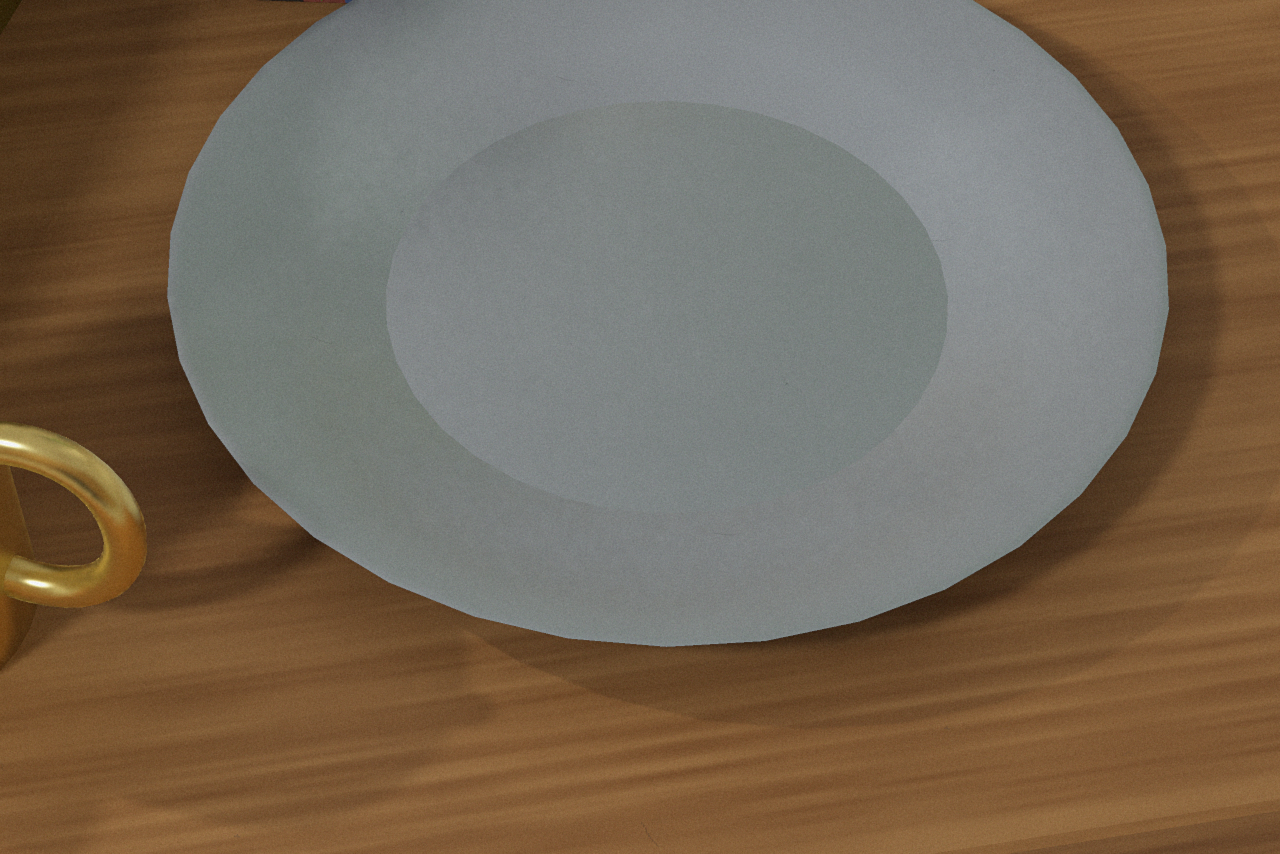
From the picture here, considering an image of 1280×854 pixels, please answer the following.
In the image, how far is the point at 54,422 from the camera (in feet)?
2.241

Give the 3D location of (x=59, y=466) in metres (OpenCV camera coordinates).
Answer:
(-0.128, 0.009, 0.578)

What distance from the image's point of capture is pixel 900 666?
63.5 centimetres

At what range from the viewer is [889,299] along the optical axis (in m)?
0.708

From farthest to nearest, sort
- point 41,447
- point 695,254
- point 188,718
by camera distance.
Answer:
point 695,254
point 188,718
point 41,447

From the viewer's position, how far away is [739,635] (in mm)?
611

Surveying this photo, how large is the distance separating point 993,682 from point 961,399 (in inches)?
3.32

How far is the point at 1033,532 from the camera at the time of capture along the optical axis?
631 mm

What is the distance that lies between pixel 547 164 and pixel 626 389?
0.087 meters

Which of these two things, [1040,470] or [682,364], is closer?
[1040,470]

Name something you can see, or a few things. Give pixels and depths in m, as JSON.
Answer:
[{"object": "plate", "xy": [668, 303], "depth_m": 0.707}]

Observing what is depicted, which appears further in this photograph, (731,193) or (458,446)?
(731,193)

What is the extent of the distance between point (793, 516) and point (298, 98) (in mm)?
193

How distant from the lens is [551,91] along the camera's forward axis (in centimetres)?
75.7

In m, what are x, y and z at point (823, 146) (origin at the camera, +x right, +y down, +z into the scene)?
(0.052, -0.080, 0.747)

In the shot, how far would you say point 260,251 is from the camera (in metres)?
0.702

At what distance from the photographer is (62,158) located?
74.7 centimetres

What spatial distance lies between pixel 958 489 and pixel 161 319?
22.0cm
